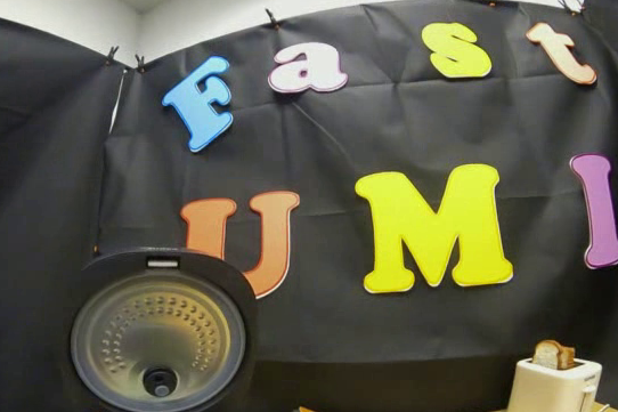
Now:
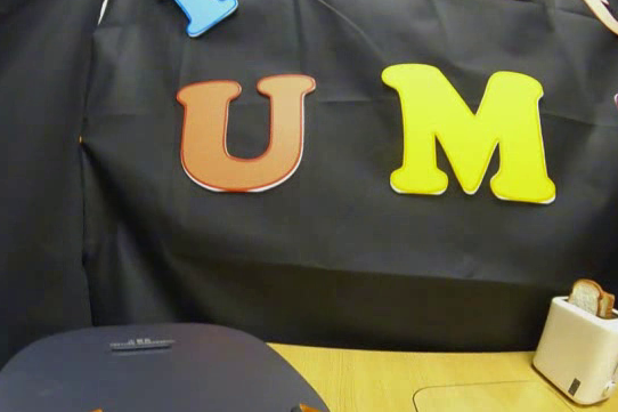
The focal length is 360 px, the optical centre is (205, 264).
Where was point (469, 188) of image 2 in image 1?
[433, 282]
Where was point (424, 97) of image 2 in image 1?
[392, 204]
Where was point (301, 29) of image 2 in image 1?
[287, 143]
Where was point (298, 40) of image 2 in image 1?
[284, 155]
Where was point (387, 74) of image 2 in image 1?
[359, 186]
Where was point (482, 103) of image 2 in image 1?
[443, 201]
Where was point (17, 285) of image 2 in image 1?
[36, 375]
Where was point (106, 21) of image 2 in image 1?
[117, 129]
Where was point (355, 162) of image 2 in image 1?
[333, 270]
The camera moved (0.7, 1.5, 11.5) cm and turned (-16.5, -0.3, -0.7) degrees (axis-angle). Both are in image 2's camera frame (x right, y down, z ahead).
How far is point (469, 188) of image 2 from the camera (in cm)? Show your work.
Match in image 1: (433, 282)
Lens distortion: too large to triangulate
Depth ~ 48.2 cm
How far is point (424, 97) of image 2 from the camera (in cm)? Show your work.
Match in image 1: (392, 204)
Lens distortion: too large to triangulate
Depth ~ 48.3 cm
